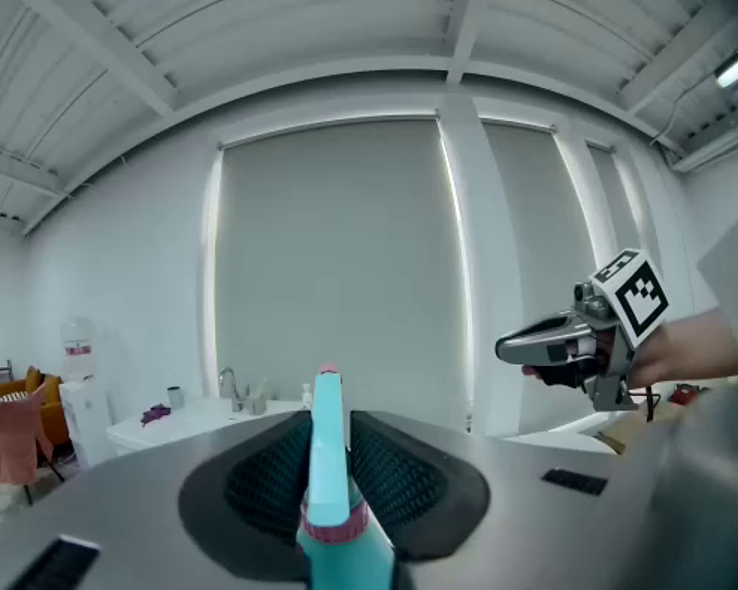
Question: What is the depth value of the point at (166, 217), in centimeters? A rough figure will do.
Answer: ~112 cm.

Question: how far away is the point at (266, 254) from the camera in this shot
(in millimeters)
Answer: ~1261 mm.

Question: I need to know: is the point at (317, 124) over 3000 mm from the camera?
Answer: No.

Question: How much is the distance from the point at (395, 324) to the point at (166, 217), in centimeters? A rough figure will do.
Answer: ~165 cm.

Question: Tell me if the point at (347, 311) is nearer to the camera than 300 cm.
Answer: Yes.

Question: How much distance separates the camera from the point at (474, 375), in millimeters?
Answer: ~1237 mm.

